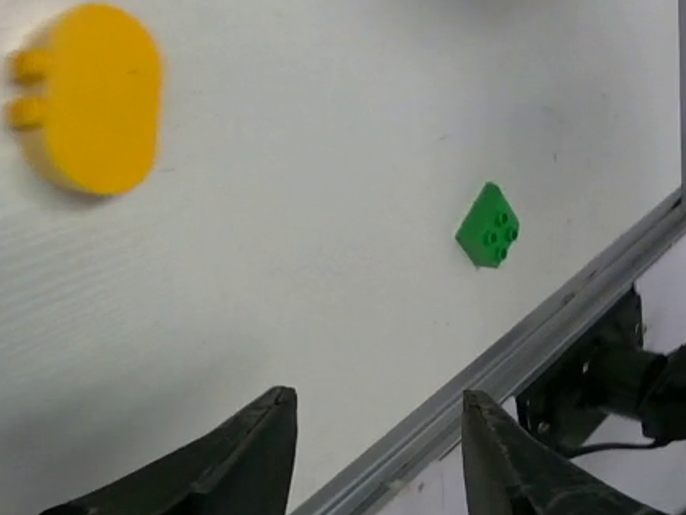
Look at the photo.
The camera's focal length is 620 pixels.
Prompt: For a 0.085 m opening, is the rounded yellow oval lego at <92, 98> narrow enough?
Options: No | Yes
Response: Yes

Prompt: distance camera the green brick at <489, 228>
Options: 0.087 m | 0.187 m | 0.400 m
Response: 0.400 m

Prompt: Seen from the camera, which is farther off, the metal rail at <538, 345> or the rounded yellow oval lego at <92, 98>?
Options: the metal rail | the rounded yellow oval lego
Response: the metal rail

